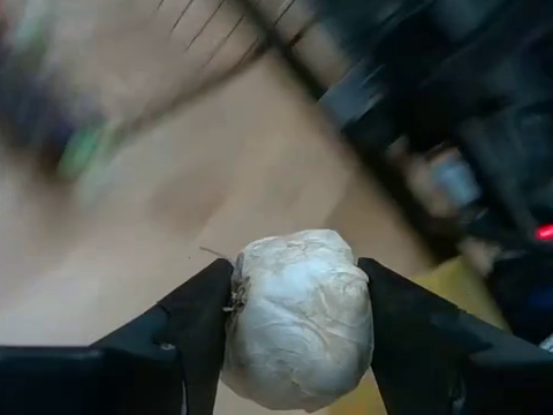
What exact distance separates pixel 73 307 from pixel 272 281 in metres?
0.173

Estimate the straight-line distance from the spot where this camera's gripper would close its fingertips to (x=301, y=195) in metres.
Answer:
0.302

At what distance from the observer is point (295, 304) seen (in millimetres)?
84

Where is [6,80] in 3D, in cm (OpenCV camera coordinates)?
(-15.5, -7.3, 20.2)

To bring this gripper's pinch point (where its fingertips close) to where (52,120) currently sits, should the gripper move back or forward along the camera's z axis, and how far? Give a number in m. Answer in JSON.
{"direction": "forward", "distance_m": 0.095}

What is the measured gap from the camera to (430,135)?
475 mm

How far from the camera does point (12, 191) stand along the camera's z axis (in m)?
0.210

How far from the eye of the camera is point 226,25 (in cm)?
44.4

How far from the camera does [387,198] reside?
537mm

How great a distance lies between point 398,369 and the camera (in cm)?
7.1

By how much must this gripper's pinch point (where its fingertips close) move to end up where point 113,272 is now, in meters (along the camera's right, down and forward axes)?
(-0.107, 0.022, 0.122)

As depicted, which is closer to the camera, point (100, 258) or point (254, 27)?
point (100, 258)

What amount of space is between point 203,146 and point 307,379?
0.282 m

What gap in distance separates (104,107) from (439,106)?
362mm

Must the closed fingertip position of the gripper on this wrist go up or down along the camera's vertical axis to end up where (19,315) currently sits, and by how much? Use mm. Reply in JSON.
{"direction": "down", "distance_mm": 38}

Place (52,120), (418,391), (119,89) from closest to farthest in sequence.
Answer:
1. (418,391)
2. (52,120)
3. (119,89)

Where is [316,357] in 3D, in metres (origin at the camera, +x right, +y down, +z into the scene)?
(0.008, 0.032, 0.081)

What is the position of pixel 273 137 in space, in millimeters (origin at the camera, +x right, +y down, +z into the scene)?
(-4, -77, 417)

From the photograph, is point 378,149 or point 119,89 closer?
point 119,89

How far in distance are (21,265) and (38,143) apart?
78mm

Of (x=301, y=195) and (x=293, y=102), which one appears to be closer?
(x=301, y=195)

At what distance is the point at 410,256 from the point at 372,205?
89 millimetres

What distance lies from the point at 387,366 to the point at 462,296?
0.433 metres

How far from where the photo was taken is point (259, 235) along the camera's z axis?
339 mm

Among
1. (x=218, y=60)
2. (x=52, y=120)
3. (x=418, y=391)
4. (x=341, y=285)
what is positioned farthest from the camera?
(x=218, y=60)

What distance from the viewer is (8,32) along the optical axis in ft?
0.813

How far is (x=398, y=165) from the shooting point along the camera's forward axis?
0.542 m
